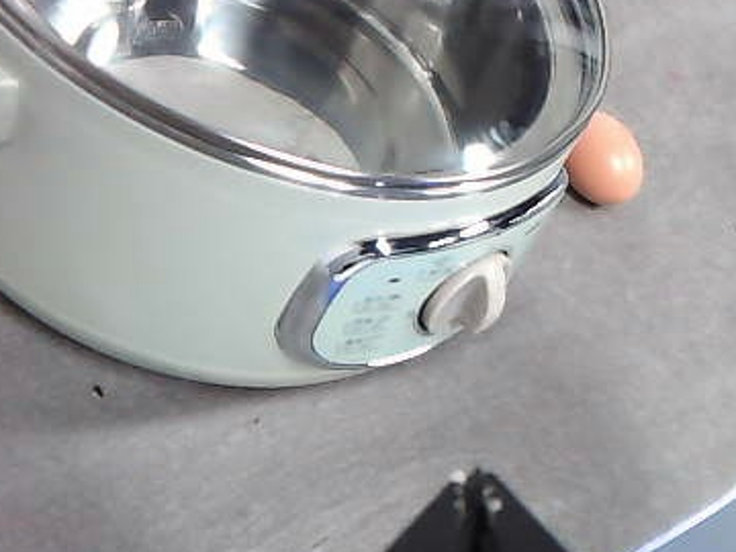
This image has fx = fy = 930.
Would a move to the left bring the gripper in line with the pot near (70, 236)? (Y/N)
Y.

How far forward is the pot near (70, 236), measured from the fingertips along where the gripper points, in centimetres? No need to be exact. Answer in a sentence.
For the fingertips to be even with the pot near (70, 236), the arm must advance 16 centimeters.

